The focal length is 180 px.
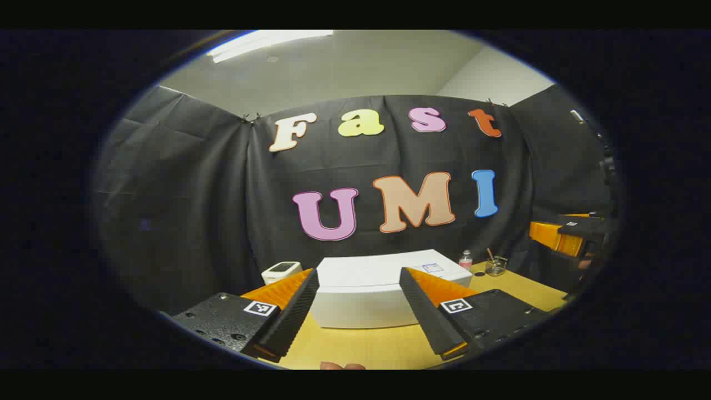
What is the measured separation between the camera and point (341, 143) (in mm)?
814

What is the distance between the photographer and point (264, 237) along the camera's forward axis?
0.798 meters

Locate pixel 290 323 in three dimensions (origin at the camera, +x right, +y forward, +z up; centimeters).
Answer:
(-3.7, 7.6, -7.9)

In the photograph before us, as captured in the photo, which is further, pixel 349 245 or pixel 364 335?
pixel 349 245

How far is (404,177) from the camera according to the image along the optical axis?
2.525ft

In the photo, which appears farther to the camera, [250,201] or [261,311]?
[250,201]

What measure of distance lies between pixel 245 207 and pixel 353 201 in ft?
1.924

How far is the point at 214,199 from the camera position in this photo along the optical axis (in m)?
0.652

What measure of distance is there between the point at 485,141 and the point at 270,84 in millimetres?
1883

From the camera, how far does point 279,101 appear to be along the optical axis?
4.007ft

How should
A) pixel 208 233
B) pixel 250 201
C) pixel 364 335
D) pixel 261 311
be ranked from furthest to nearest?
pixel 250 201, pixel 208 233, pixel 364 335, pixel 261 311

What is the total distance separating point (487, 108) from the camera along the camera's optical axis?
0.767m

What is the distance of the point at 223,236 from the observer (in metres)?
0.674

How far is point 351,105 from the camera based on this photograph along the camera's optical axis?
83.0 centimetres

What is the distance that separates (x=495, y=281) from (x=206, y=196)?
55.73 inches

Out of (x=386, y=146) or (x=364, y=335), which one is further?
(x=386, y=146)

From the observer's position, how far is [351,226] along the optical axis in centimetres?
78.0

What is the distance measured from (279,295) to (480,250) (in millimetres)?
984

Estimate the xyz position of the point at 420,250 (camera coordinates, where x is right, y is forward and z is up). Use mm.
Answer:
(302, 749, -244)

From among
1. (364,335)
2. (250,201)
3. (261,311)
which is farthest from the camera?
(250,201)

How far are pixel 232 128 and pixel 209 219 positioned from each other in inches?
22.96

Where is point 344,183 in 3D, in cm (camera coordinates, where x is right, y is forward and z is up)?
(-4.6, 79.4, 10.1)

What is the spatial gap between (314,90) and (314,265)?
1527 millimetres
